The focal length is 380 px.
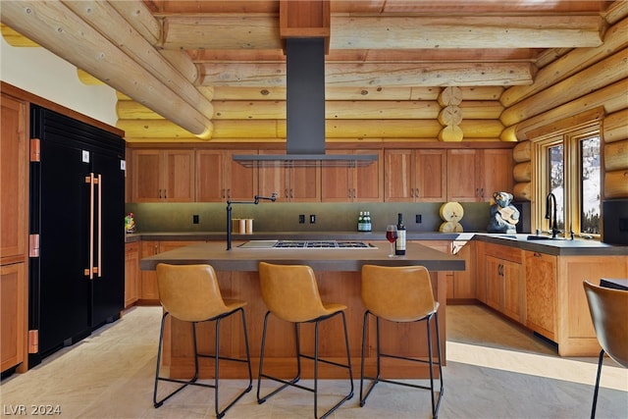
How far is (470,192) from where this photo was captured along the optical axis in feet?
18.7

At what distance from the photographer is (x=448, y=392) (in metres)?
2.87

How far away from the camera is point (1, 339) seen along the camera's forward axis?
3006 mm

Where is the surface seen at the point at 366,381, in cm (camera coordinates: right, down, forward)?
(42, 136, 303)

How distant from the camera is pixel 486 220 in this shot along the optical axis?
241 inches

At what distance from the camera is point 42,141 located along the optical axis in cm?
339

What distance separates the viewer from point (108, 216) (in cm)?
448

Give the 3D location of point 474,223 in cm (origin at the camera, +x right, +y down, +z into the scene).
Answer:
(256, 22, 612)

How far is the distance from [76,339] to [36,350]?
0.69 m

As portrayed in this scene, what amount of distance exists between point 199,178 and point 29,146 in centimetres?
254

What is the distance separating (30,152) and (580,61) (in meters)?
5.43

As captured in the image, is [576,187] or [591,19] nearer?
[591,19]

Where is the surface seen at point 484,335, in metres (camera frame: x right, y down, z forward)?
(1.86, 1.37, 4.18)

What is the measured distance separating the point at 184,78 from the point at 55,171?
72.7 inches

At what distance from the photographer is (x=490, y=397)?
2777 mm

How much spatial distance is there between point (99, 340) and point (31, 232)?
1.39 meters

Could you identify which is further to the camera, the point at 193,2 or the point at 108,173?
the point at 108,173

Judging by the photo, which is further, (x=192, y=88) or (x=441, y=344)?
(x=192, y=88)

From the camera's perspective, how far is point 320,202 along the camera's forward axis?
5.89m

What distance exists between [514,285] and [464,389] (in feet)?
6.52

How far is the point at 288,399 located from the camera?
2.75 m

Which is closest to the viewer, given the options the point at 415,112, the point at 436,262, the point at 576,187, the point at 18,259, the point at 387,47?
the point at 436,262

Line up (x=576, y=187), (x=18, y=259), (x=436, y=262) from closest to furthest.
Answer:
(x=436, y=262), (x=18, y=259), (x=576, y=187)
